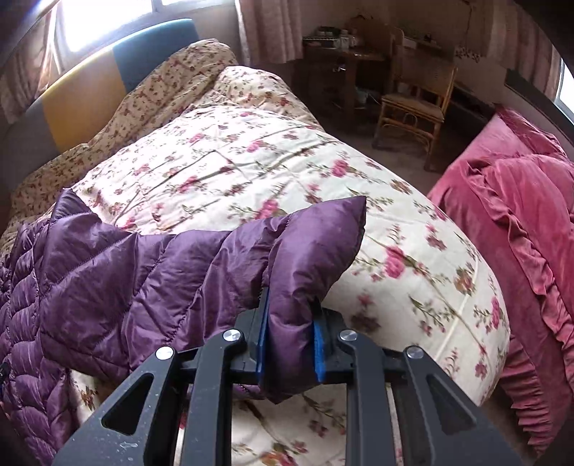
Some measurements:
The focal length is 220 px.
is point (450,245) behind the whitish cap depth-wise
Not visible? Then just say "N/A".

N/A

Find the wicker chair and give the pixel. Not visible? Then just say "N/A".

(413,104)

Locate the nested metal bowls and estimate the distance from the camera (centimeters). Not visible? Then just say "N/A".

N/A

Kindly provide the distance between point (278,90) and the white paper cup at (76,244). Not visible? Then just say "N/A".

N/A

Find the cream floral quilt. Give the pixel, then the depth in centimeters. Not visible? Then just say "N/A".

(251,154), 26.1 centimeters

